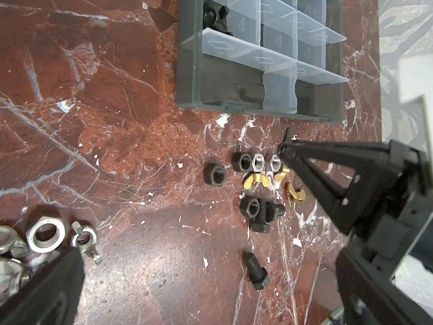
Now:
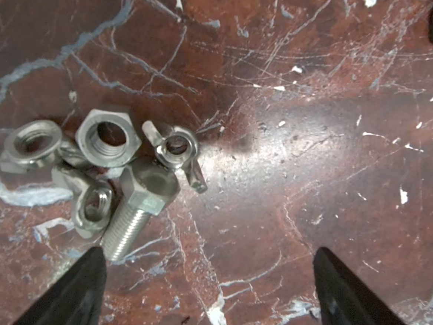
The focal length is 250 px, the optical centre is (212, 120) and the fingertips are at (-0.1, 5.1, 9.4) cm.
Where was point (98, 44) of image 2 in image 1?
[49, 181]
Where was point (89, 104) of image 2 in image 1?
[34, 214]
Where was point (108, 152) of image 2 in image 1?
[42, 244]
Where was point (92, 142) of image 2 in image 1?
[34, 237]
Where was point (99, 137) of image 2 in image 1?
[36, 235]
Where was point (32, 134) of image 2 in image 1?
out of view
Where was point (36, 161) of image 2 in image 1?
[0, 249]
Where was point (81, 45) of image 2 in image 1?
[39, 181]
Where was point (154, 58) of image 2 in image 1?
[79, 188]
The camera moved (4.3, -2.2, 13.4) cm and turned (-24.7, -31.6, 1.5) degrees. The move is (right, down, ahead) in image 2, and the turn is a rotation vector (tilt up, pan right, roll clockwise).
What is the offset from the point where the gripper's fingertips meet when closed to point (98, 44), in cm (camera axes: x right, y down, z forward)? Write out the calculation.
Match in image 1: (49, 181)
Lens distortion: small
Corrected for the turn = (49, 181) rotated by (24.7, 31.6, -1.5) degrees = (208, 70)
Parallax in x = 208 - 98 = 110 px
Pixels from centre = 208 - 212 = -4 px
Depth = (focal length × move right - pixels from centre × move ahead) / parallax = (250 × 4.3 - (-4) × 13.4) / 110 = (1075 - (-53.6)) / 110 = 1128.6 / 110 = 10.3 cm
Right of the camera ≈ -4.7 cm
Down from the camera ≈ -2.9 cm
Offset = (right, down, depth) - fingertips = (-4.7, -2.9, 10.3) - (-0.1, 5.1, 9.4) = (-4.6, -8.0, 0.9) cm
Between the fingers? no
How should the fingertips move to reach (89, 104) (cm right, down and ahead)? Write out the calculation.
Match in image 1: (34, 214)
Lens distortion: small
Corrected for the turn = (34, 214) rotated by (24.7, 31.6, -1.5) degrees = (201, 95)
Parallax in x = 201 - 89 = 112 px
Pixels from centre = 201 - 212 = -11 px
Depth = (focal length × move right - pixels from centre × move ahead) / parallax = (250 × 4.3 - (-11) × 13.4) / 112 = (1075 - (-147.4)) / 112 = 1222.4 / 112 = 10.9 cm
Right of the camera = (x - centre x) × depth / focal length = (89 - 212) × 10.9 / 250 = -5.4 cm
Down from the camera = (y - centre y) × depth / focal length = (104 - 120) × 10.9 / 250 = -0.7 cm
Offset = (right, down, depth) - fingertips = (-5.4, -0.7, 10.9) - (-0.1, 5.1, 9.4) = (-5.3, -5.8, 1.5) cm
Between the fingers? no
